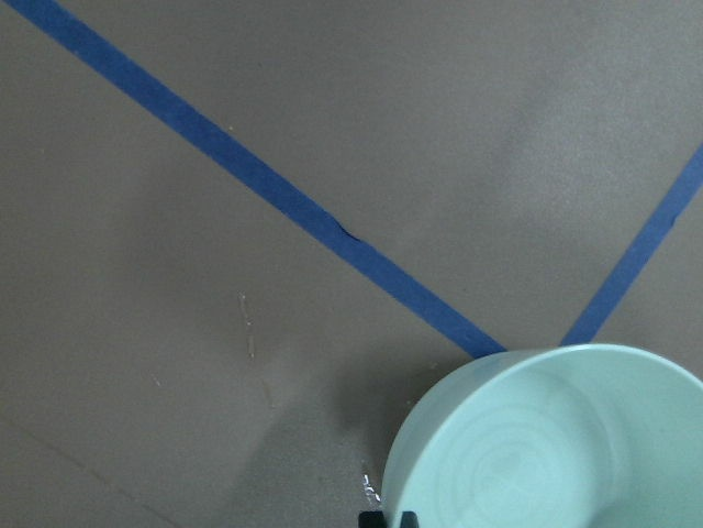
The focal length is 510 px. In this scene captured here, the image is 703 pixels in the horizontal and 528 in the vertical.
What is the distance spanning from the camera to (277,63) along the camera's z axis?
17.6 cm

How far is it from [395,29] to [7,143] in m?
0.14

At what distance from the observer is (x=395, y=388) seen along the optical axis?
193 mm

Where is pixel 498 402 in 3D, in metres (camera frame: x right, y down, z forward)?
(0.055, 0.051, 0.191)

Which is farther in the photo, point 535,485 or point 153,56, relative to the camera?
point 535,485

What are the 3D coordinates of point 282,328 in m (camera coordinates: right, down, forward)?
(-0.025, 0.022, 0.185)

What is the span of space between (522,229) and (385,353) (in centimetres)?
6.9

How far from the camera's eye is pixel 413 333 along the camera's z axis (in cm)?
18.9

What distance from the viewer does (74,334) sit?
177 mm

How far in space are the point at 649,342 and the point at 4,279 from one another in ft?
0.78

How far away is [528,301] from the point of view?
19.3 cm

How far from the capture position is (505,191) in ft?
0.62

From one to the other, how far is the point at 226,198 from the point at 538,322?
0.12 meters

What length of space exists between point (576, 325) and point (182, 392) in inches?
5.90

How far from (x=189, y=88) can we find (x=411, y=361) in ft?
0.41

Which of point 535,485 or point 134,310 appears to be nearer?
point 134,310

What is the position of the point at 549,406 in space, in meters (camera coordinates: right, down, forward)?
(0.075, 0.053, 0.194)

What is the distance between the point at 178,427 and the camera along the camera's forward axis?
0.603ft

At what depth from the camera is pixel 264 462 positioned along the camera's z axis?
0.620 ft

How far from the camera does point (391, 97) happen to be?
18.1cm
